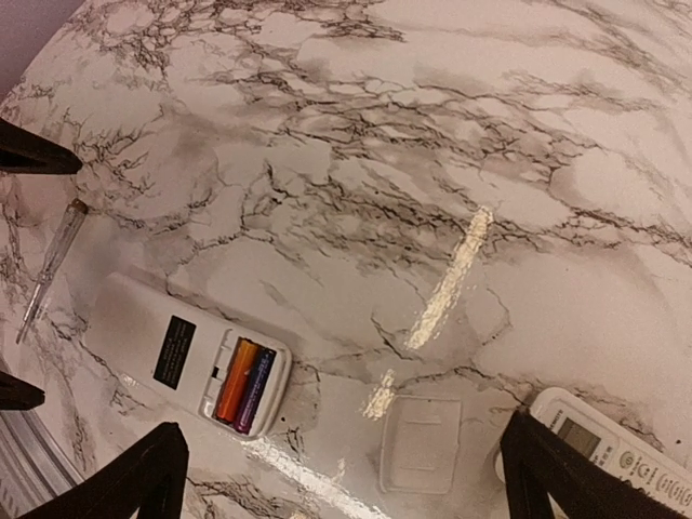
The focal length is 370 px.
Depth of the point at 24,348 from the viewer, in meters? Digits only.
0.225
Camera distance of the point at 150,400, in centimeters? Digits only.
19.3
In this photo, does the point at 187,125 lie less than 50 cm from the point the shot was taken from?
yes
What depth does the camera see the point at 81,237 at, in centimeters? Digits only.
24.1
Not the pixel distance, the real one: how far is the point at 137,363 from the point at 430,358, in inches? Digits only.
6.2
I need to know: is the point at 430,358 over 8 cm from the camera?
yes
